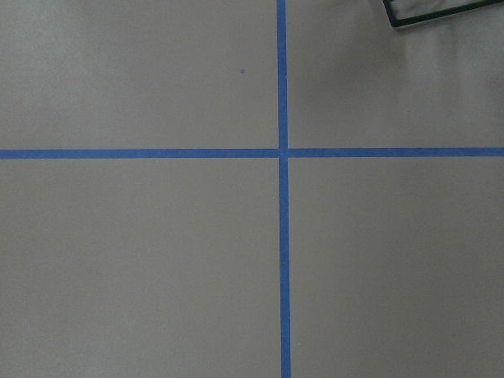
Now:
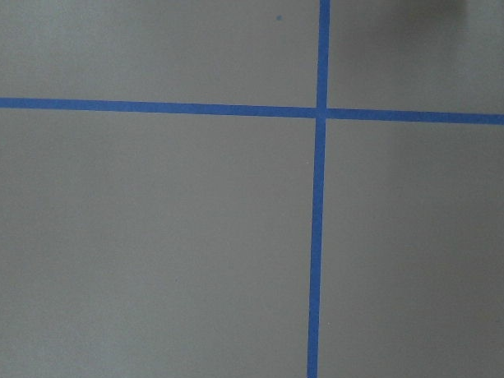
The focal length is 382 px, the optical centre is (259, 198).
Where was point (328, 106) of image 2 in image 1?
[289, 147]
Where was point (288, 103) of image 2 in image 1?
[253, 145]
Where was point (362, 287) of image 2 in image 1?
[328, 309]
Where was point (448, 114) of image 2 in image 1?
[395, 149]
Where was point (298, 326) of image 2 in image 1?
[271, 348]
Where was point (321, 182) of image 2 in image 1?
[286, 214]
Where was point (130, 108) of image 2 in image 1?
[111, 154]
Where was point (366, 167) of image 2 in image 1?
[325, 199]
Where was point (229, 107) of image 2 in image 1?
[201, 150]
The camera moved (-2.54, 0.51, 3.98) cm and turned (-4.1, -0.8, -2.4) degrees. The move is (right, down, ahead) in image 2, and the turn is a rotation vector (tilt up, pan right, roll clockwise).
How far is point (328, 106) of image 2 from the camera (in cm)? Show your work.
In image 1: (289, 147)
Lens distortion: small
Without the rotation = (289, 147) rotated by (4.1, 0.8, 2.4) degrees = (297, 120)
Parallax in x = 297 − 328 = -31 px
Pixels from centre = 297 − 259 = 38 px
Depth = (focal length × move right − pixels from centre × move ahead) / parallax = (382 × (-2.54) − 38 × 3.98) / (-31) = (-970.28 − 151.24) / (-31) = -1121.52 / (-31) = 36.2 cm
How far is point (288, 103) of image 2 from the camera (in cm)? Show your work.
In image 1: (253, 145)
Lens distortion: small
Without the rotation = (253, 145) rotated by (4.1, 0.8, 2.4) degrees = (261, 117)
Parallax in x = 261 − 288 = -27 px
Pixels from centre = 261 − 259 = 2 px
Depth = (focal length × move right − pixels from centre × move ahead) / parallax = (382 × (-2.54) − 2 × 3.98) / (-27) = (-970.28 − 7.96) / (-27) = -978.24 / (-27) = 36.2 cm
